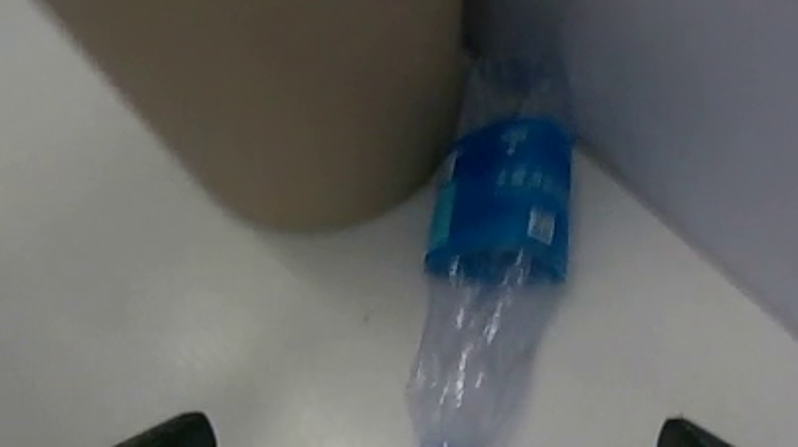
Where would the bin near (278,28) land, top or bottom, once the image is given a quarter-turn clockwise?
Top
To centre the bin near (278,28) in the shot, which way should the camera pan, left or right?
Left
